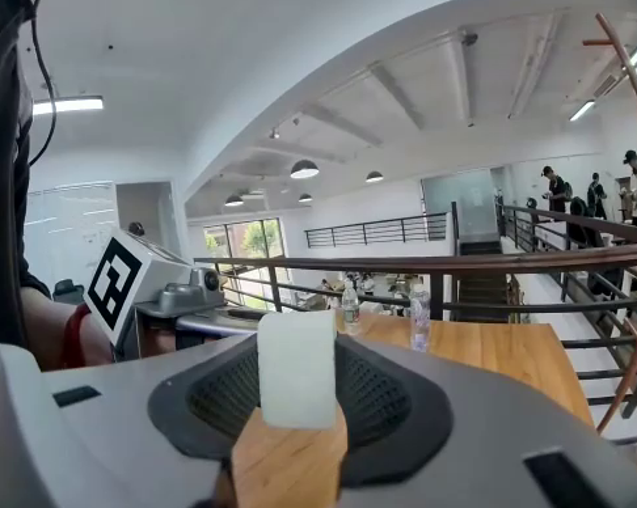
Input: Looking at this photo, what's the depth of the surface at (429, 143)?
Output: 4.48 m
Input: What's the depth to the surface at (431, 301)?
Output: 0.84 m
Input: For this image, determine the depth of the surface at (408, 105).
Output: 3.39 m
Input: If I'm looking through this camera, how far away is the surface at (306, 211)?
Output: 7.23 m
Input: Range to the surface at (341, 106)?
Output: 3.14 m
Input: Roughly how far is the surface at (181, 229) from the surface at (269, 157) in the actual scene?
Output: 3.13 m
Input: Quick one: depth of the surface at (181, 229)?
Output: 2.51 m
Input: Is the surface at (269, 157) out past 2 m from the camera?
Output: yes
